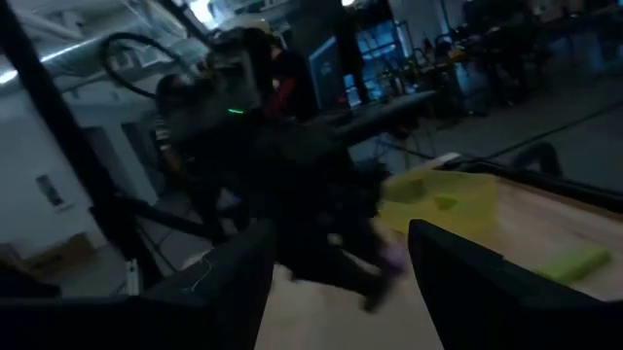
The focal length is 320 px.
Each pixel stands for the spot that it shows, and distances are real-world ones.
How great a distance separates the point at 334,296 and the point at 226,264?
1.375 ft

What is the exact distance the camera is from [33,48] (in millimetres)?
533

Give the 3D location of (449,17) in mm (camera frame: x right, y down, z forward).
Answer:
(1947, -2308, 4515)

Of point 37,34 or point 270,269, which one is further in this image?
point 37,34

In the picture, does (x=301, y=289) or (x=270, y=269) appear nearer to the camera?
(x=270, y=269)

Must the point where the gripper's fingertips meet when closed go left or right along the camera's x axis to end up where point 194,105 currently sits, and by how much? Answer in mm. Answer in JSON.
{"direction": "left", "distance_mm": 112}

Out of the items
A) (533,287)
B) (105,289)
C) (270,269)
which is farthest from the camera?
(105,289)

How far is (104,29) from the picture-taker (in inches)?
147.83

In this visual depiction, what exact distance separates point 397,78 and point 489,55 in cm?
123.6

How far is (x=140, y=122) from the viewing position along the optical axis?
5.211 m

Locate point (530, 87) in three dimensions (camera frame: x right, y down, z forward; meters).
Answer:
(2.913, -1.202, 4.221)

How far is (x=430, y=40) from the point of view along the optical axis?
4645mm

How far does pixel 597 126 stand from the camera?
264.2cm

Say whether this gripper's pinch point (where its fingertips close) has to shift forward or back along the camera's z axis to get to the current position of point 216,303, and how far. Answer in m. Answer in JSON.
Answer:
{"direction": "back", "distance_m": 0.051}

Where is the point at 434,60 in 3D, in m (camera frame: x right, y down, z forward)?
(1.759, -1.698, 4.588)

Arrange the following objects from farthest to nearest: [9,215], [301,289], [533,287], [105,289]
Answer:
[9,215], [105,289], [301,289], [533,287]

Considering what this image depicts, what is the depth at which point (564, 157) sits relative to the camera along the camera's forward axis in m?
2.362

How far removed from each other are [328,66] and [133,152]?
5116 mm

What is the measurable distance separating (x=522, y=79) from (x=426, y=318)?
15.713 feet

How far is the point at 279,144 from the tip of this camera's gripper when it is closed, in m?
0.157

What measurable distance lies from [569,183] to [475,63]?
4578 mm

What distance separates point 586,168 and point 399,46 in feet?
10.763

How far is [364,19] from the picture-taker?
15.188 feet

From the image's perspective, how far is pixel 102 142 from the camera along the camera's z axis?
16.503 feet

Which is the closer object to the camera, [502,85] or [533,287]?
[533,287]

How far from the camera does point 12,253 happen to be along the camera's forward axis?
177.77 inches

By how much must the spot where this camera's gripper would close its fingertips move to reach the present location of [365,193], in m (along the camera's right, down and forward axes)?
(0.036, -0.003, 0.179)
